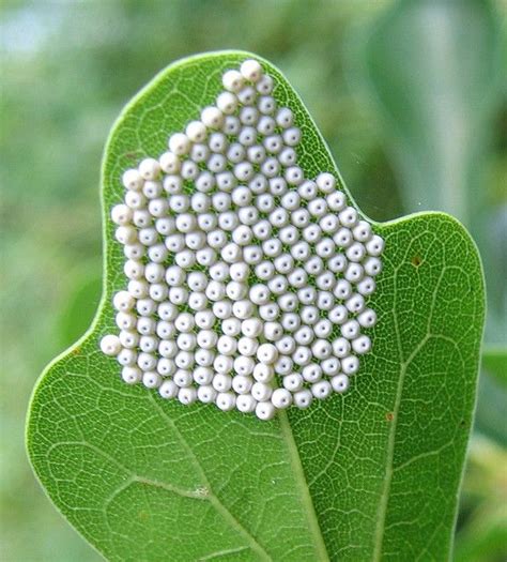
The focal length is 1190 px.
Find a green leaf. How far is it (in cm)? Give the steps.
Position in the image: (296, 454)
Edge pixels: (31, 458), (476, 355)
Size in the image = sqrt((476 - 31)^2 + (458 - 355)^2) = 457 px
Actual size: about 2.6 cm
Depth = focal length * actual size / size in the image = 1190 * 2.6 / 457 = 6.8 cm
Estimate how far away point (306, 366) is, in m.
0.067
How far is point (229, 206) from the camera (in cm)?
6.3
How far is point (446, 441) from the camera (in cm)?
7.0
